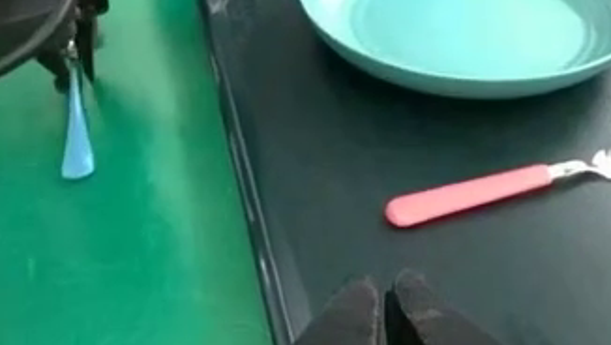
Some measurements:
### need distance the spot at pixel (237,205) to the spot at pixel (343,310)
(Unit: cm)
27.8 cm

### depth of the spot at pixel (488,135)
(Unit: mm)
381 mm

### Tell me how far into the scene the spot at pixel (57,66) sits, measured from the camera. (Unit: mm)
404 mm

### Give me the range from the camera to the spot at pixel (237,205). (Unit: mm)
361 mm

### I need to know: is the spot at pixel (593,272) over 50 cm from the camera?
nope

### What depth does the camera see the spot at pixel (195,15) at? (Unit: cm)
50.5 cm

